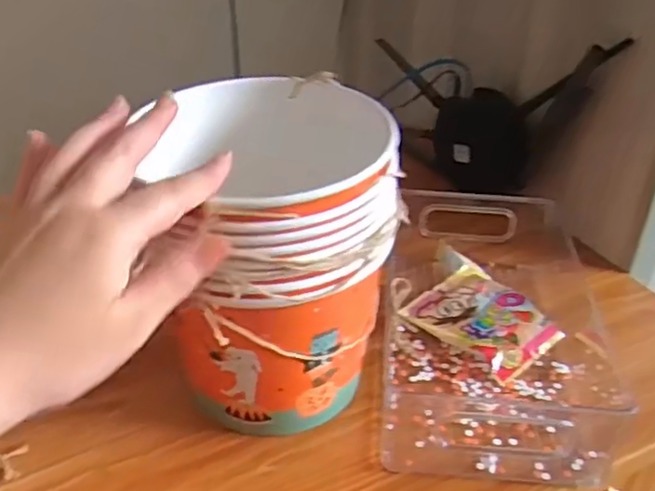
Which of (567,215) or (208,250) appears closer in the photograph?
(208,250)

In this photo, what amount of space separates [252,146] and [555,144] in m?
0.326

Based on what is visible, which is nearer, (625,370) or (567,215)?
(625,370)

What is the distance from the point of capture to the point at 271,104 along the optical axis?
477mm

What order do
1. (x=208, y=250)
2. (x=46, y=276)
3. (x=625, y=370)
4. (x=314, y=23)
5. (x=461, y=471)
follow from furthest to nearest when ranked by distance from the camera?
(x=314, y=23)
(x=625, y=370)
(x=461, y=471)
(x=208, y=250)
(x=46, y=276)

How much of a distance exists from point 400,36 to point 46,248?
26.17 inches

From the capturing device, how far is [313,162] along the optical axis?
49.9cm

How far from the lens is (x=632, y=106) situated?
1.920 ft

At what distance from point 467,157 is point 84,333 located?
539 millimetres

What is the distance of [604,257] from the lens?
2.132 feet

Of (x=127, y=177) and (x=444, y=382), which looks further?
(x=444, y=382)

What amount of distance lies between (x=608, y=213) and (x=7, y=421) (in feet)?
1.778

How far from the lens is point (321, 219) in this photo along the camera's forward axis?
36.3 centimetres

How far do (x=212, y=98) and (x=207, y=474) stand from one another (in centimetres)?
25.3

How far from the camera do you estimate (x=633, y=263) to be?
63.4 centimetres

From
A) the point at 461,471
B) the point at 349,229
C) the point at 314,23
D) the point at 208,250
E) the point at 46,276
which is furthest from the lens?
the point at 314,23

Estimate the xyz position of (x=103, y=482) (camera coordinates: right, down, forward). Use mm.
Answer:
(-144, 153, 434)

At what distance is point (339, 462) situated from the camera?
0.448 metres

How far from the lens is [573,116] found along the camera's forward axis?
24.99 inches

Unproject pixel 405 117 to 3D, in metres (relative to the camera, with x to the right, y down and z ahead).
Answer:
(0.105, -0.173, 0.913)

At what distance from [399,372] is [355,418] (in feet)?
0.178

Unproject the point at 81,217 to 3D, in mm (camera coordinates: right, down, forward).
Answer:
(-107, -12, 294)

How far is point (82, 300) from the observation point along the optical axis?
27.9 cm
